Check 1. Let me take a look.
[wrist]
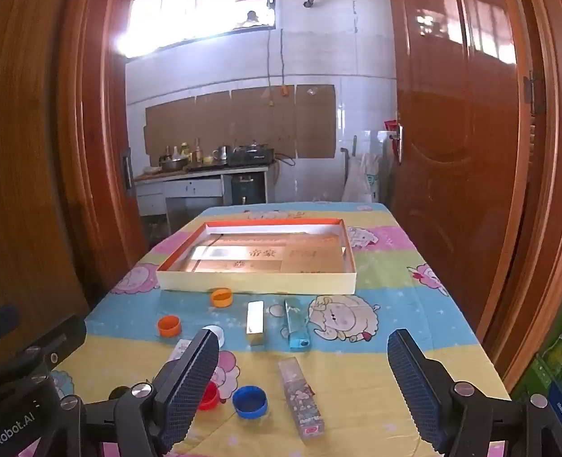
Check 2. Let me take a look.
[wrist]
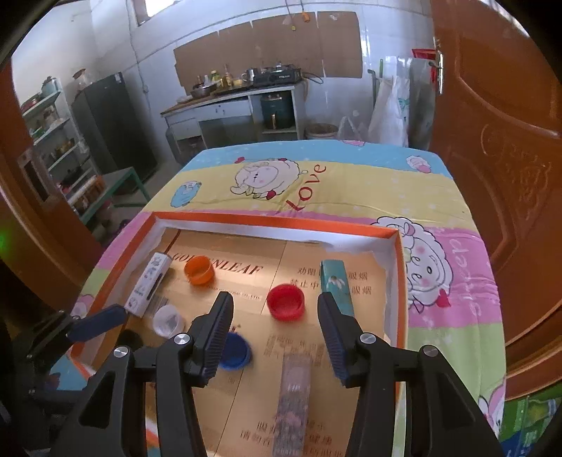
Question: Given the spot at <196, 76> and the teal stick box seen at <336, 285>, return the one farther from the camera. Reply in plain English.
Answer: Of the spot at <196, 76> and the teal stick box seen at <336, 285>, the more distant from the viewpoint is the spot at <196, 76>.

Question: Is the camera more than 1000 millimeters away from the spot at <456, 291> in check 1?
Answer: No

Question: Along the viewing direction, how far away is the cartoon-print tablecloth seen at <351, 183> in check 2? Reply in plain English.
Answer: The cartoon-print tablecloth seen at <351, 183> in check 2 lies at roughly 287 millimeters from the camera.

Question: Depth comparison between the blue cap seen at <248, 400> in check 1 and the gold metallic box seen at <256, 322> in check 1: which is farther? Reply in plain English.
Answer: Given the blue cap seen at <248, 400> in check 1 and the gold metallic box seen at <256, 322> in check 1, the farther one from the lens is the gold metallic box.

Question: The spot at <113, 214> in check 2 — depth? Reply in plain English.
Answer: The spot at <113, 214> in check 2 has a depth from the camera of 1741 millimeters.

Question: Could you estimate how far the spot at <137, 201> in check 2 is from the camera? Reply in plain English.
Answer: Looking through the camera, the spot at <137, 201> in check 2 is about 1776 millimeters away.

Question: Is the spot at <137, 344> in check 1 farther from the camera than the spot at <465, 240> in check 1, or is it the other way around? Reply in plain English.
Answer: As for the spot at <137, 344> in check 1 and the spot at <465, 240> in check 1, the farther away is the spot at <465, 240> in check 1.

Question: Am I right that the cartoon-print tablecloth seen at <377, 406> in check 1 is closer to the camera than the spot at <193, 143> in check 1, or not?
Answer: Yes

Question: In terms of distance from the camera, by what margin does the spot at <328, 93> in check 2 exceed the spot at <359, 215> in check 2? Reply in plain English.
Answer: Seen from the camera, the spot at <328, 93> in check 2 lies further off than the spot at <359, 215> in check 2 by about 1265 millimeters.

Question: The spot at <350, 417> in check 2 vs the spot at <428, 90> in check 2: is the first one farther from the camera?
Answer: No

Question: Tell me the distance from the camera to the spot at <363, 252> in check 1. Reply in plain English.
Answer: Measured from the camera, the spot at <363, 252> in check 1 is 490 millimeters away.

